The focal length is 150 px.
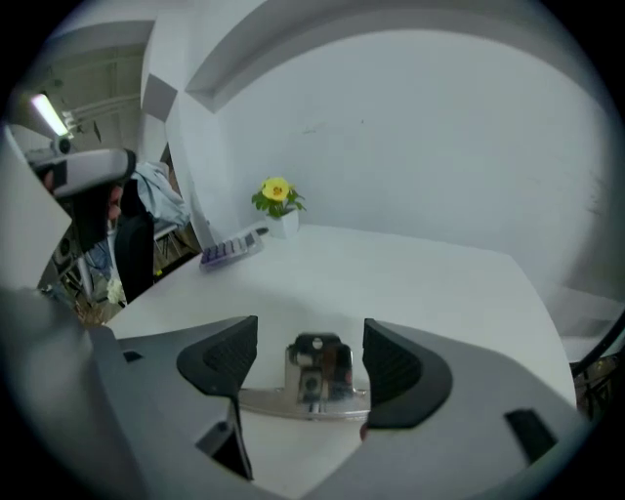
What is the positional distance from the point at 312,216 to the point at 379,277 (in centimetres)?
40.0

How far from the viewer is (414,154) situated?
312mm

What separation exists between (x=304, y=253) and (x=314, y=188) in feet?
0.975

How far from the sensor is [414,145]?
301mm

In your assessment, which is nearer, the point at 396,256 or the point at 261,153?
the point at 396,256

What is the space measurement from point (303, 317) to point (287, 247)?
0.191 metres

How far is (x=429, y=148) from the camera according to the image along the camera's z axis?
285 millimetres

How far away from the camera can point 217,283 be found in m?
0.257

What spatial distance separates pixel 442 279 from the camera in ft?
0.650

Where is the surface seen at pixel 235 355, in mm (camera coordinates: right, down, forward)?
(-43, 61, 66)

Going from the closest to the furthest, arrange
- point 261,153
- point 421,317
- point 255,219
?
point 421,317
point 261,153
point 255,219

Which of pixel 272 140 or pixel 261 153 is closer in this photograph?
pixel 272 140

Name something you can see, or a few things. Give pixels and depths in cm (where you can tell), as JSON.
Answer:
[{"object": "metal clip", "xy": [314, 380]}, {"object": "yellow flower plant", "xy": [276, 195], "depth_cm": 30.2}]

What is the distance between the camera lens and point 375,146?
0.353 m

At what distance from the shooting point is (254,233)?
1.205ft

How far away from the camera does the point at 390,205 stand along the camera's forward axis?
0.410 metres

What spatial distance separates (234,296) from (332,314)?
165 millimetres

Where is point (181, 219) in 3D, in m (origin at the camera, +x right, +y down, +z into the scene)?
(-0.505, -0.103, 0.445)
